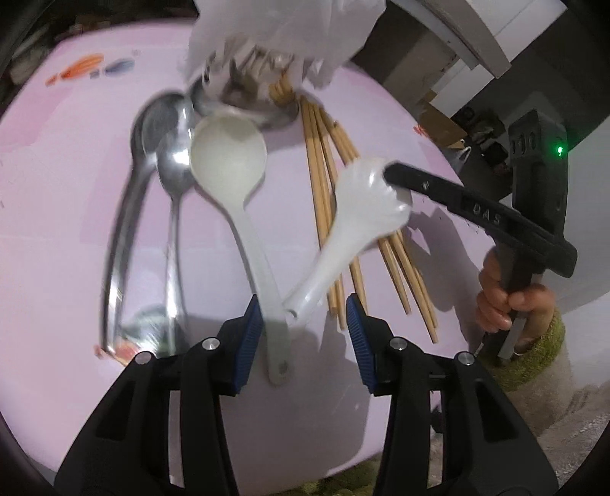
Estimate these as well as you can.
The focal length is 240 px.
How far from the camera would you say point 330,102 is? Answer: around 27.8 cm
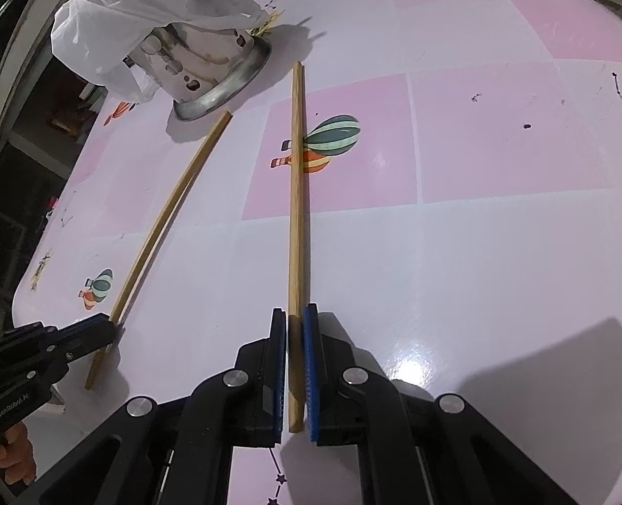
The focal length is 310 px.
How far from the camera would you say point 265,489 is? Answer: around 10.7 cm
